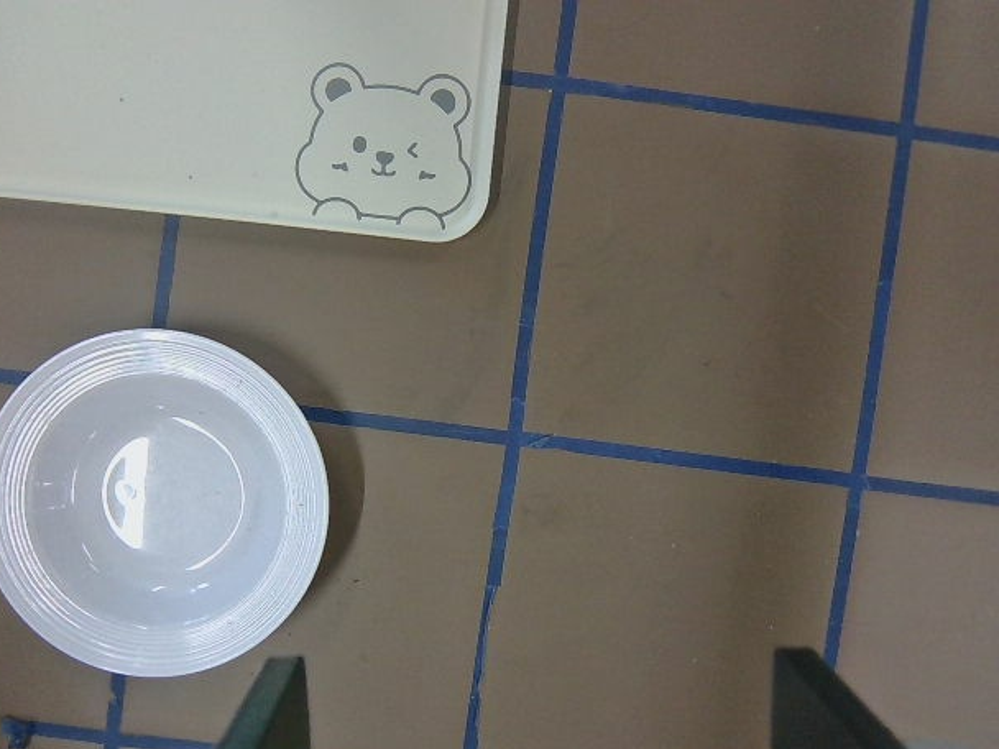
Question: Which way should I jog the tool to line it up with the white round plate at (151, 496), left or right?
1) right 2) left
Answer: 2

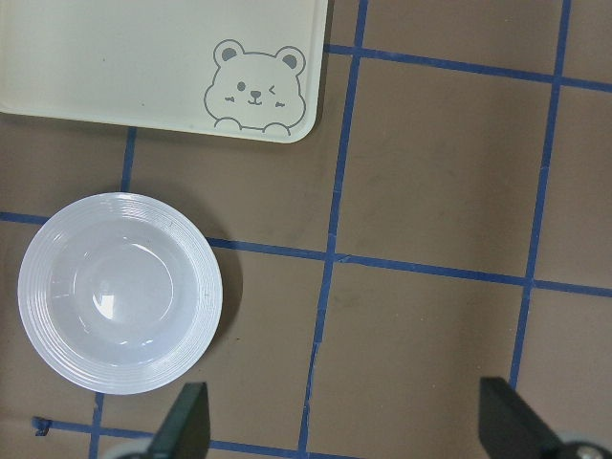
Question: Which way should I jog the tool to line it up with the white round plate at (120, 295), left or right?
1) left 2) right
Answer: 1

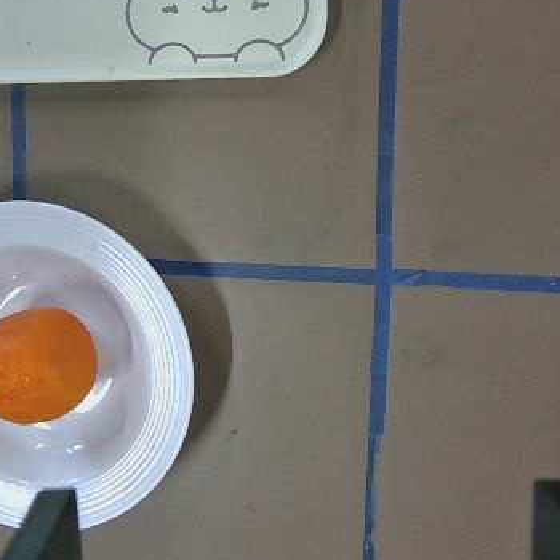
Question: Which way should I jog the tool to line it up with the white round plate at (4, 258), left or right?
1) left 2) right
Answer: 1

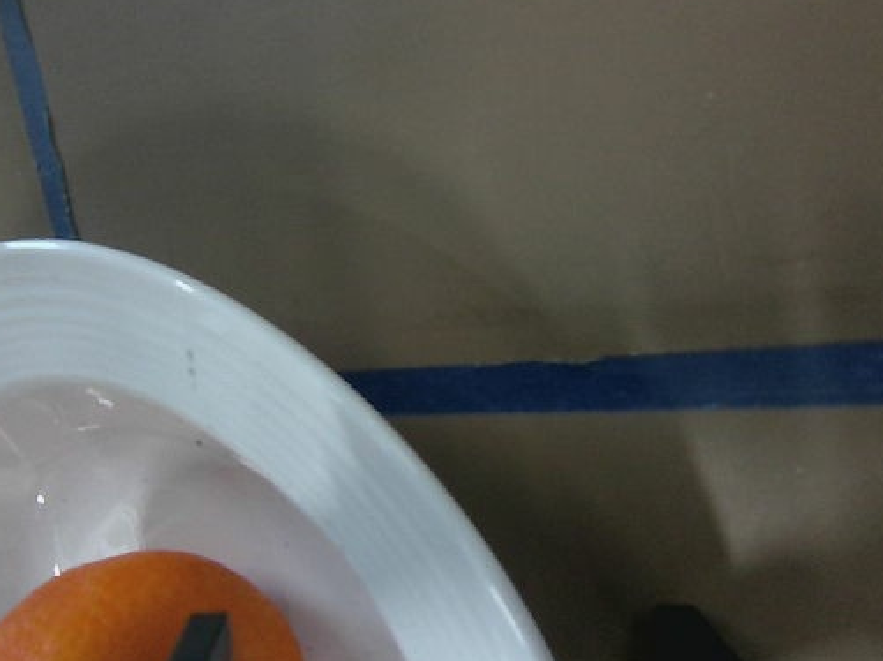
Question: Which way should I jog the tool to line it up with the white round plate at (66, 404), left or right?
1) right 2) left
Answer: 2

